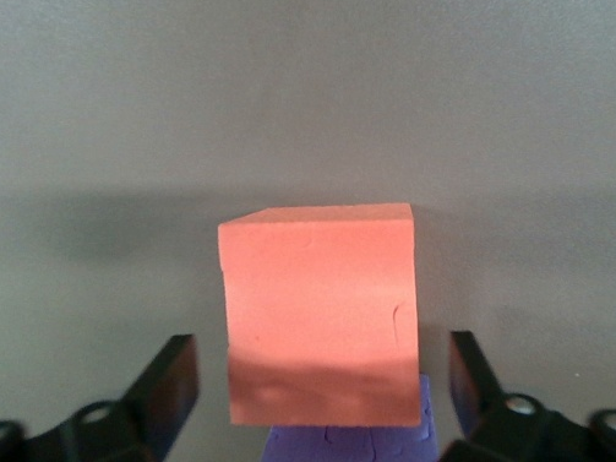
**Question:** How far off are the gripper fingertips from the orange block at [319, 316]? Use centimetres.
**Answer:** 3 centimetres.

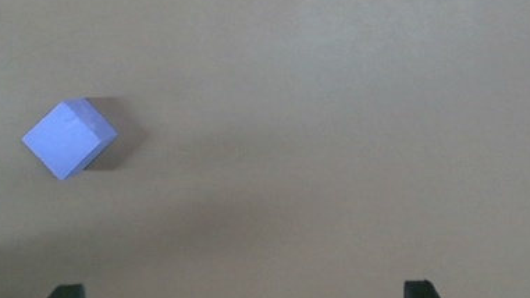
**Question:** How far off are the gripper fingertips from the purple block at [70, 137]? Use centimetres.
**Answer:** 43 centimetres.

